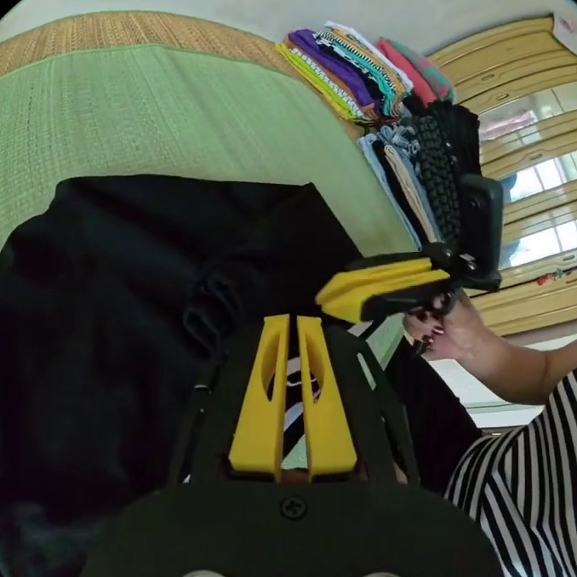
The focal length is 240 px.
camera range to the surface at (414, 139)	53.4 centimeters
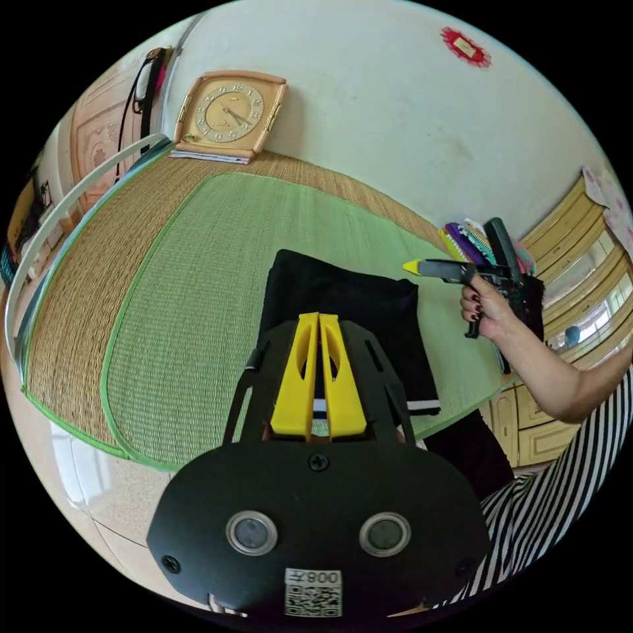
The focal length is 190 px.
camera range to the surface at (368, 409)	6.8 centimeters
